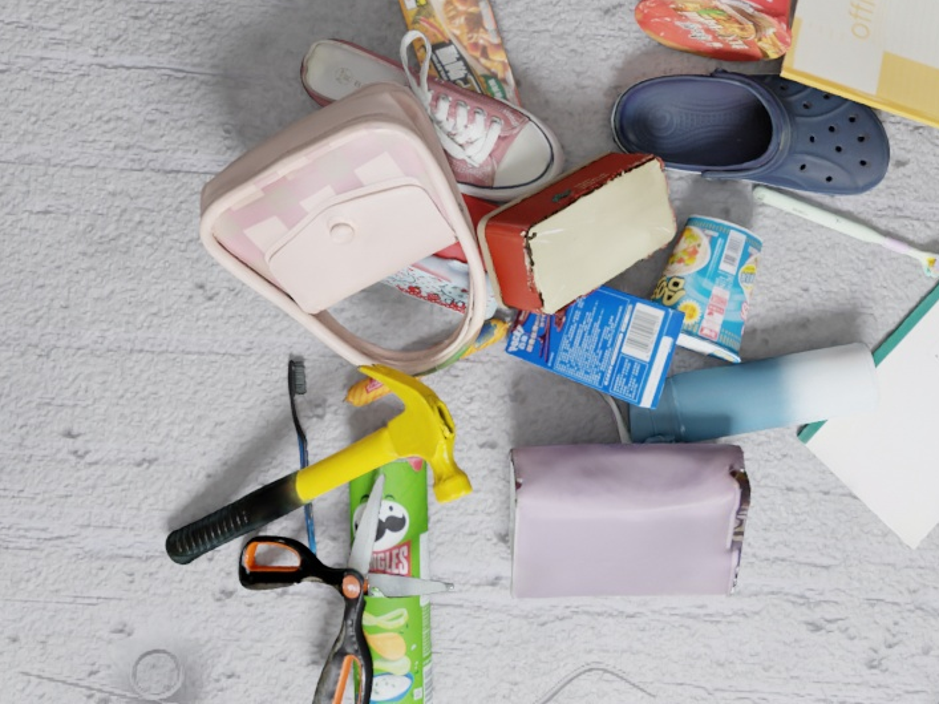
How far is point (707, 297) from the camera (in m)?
1.017
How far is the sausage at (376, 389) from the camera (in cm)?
108.0
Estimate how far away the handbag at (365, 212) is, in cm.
97.8
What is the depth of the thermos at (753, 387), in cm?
107.6
